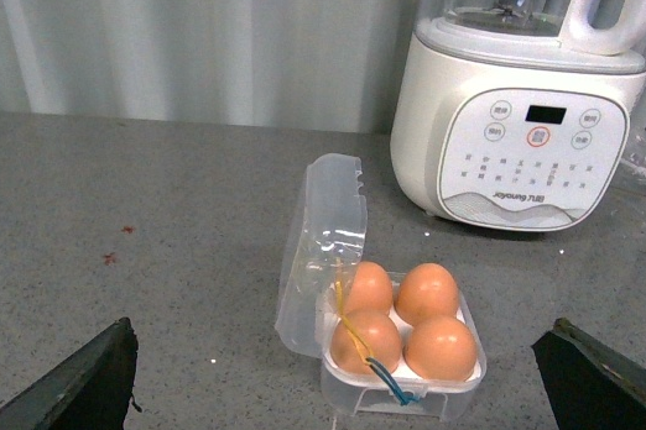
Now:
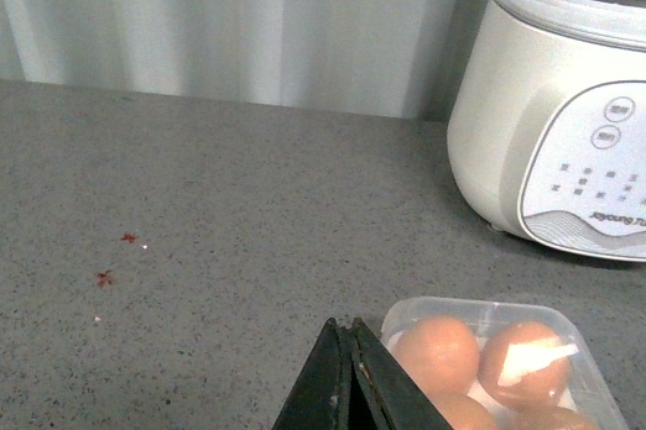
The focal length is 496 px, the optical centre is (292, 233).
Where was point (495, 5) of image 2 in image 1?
[415, 37]
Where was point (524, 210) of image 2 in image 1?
[442, 193]
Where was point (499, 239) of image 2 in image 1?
[431, 222]
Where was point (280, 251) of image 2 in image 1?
[251, 235]
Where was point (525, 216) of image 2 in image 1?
[444, 199]
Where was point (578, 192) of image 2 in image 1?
[481, 176]
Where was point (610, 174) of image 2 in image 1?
[503, 161]
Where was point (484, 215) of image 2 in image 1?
[417, 202]
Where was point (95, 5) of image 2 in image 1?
[94, 45]
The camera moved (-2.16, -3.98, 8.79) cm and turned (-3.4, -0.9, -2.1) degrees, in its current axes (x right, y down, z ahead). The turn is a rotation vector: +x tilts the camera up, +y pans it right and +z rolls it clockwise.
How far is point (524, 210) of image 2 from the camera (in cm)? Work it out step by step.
Match in image 1: (442, 193)
Lens distortion: small
Corrected for the turn = (442, 193) rotated by (3.4, 0.9, 2.1) degrees = (453, 169)
Shift in x = 453 − 524 = -71 px
Pixels from centre = 453 − 292 = 161 px
Depth = (focal length × move right − pixels from centre × move ahead) / shift = (496 × (-2.16) − 161 × 8.79) / (-71) = (-1071.36 − 1415.19) / (-71) = -2486.55 / (-71) = 35.0 cm
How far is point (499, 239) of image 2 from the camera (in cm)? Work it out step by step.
Match in image 1: (431, 222)
Lens distortion: small
Corrected for the turn = (431, 222) rotated by (3.4, 0.9, 2.1) degrees = (441, 198)
Shift in x = 441 − 499 = -58 px
Pixels from centre = 441 − 292 = 149 px
Depth = (focal length × move right − pixels from centre × move ahead) / shift = (496 × (-2.16) − 149 × 8.79) / (-58) = (-1071.36 − 1309.71) / (-58) = -2381.07 / (-58) = 41.1 cm
